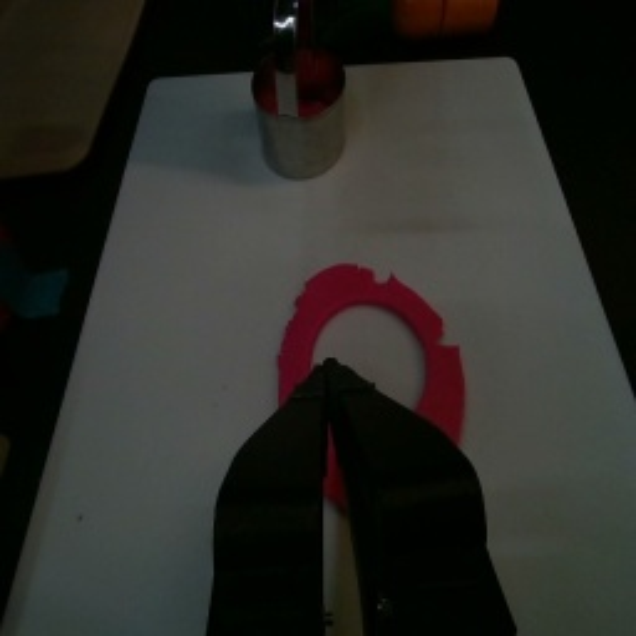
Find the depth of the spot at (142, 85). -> 31.1cm
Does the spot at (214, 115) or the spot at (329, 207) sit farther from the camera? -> The spot at (214, 115)
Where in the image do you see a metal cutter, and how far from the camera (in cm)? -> (304, 127), 23.6cm
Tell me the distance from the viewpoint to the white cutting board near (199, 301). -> 21.8cm
